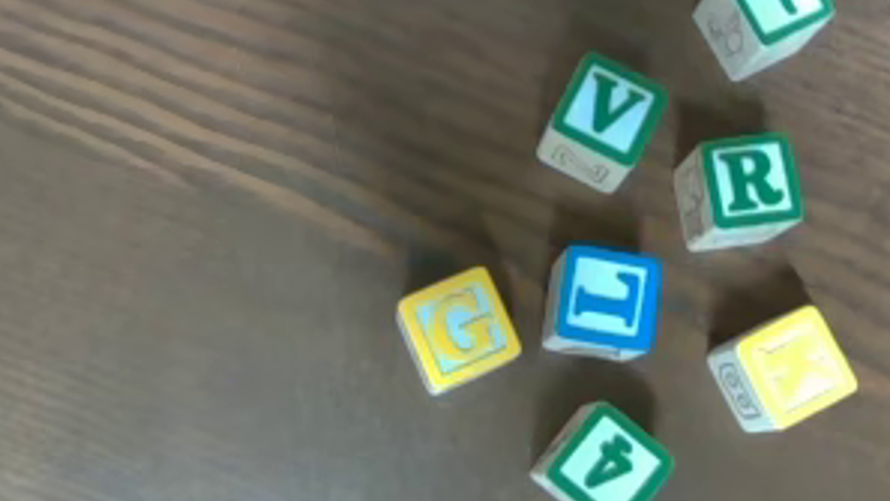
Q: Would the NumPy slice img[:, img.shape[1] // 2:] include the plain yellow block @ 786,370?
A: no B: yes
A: B: yes
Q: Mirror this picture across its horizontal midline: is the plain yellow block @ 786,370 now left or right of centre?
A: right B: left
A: A: right
